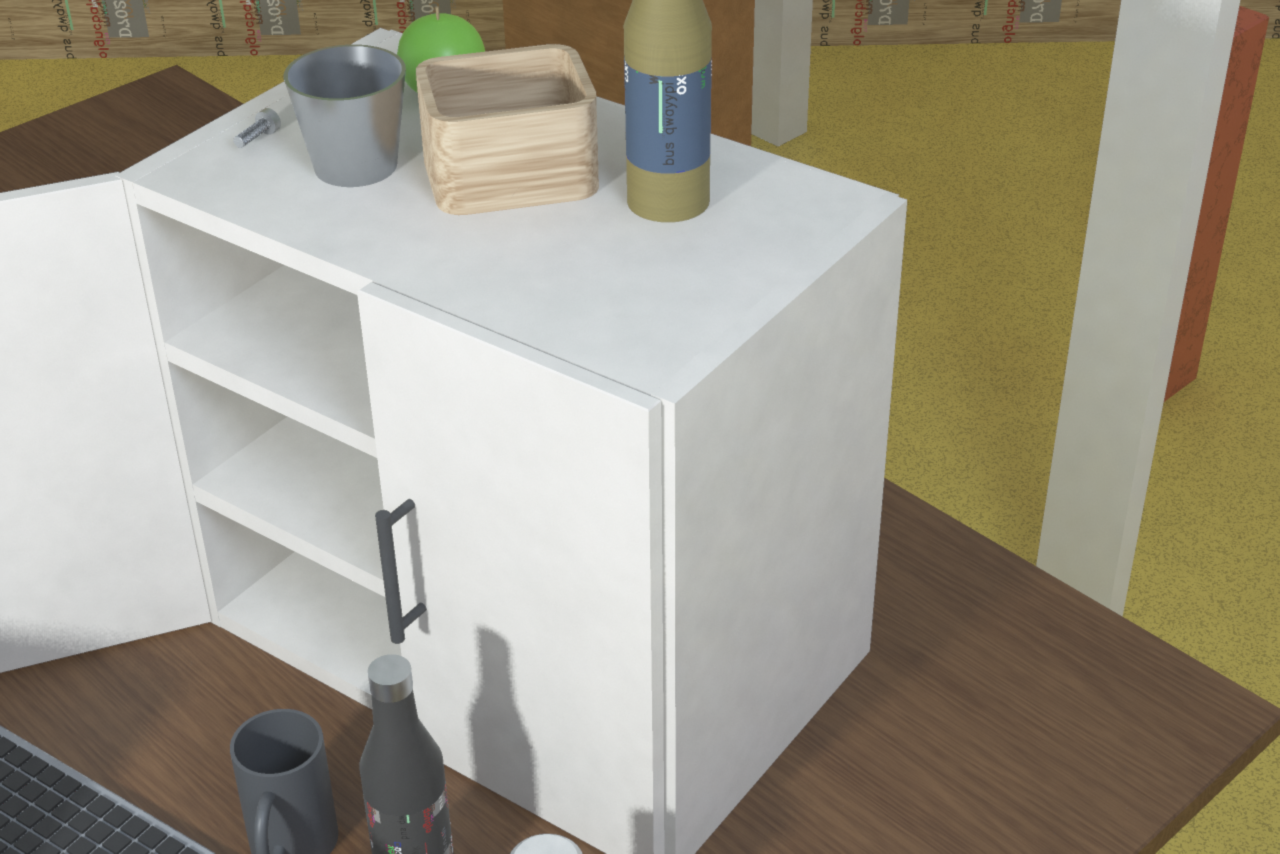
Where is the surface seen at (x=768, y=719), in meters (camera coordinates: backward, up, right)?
(-1.518, -0.231, 0.102)

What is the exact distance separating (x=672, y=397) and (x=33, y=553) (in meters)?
0.663

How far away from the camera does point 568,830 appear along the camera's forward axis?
1499 mm

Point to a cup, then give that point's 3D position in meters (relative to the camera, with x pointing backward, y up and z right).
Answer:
(349, 125), at (-1.371, 0.215, -0.207)

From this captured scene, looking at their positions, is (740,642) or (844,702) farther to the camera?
(844,702)

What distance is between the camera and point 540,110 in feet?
4.412

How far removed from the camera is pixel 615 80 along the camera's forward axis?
2882 millimetres

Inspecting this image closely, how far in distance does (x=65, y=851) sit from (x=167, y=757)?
0.123 m

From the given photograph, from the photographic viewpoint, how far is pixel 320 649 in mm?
1646

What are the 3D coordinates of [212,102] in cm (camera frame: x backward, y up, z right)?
(-247.5, 41.8, -55.1)

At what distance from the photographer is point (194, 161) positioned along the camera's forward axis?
1.446 m

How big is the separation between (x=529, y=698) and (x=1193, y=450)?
169.5 centimetres

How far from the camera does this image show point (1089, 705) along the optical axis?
1606 millimetres

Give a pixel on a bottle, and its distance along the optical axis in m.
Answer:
[402,769], 1.351 m

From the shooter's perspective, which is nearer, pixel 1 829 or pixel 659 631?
pixel 659 631

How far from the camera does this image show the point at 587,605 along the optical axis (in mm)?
1333

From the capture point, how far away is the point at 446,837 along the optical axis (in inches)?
55.67

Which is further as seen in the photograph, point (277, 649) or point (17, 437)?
point (277, 649)

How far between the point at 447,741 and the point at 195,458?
1.033ft
